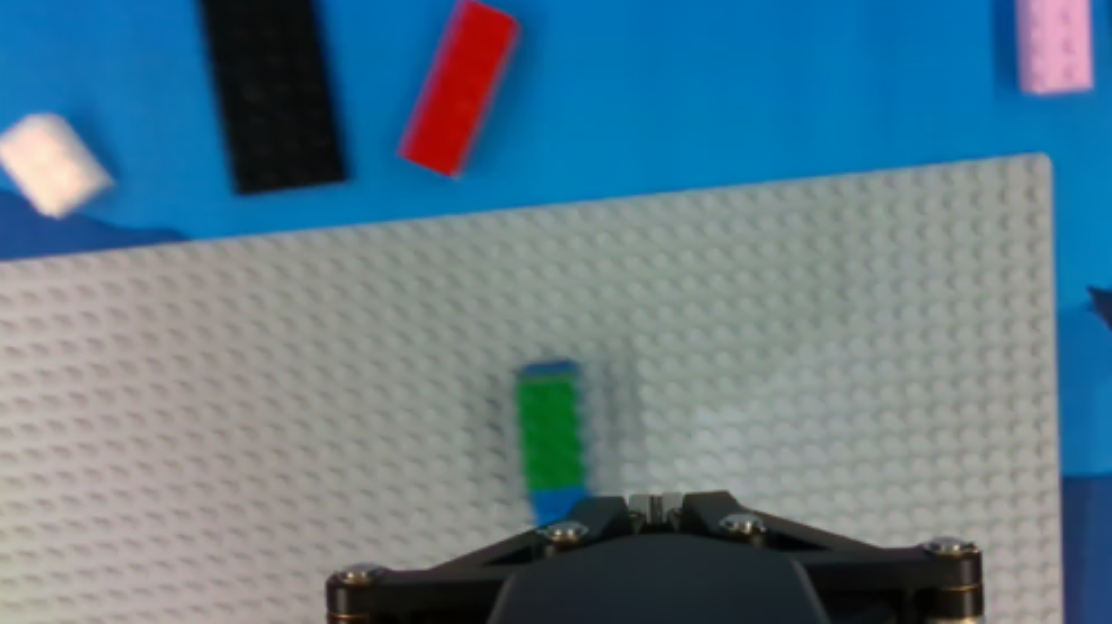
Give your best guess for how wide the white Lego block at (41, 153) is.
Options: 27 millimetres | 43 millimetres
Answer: 27 millimetres
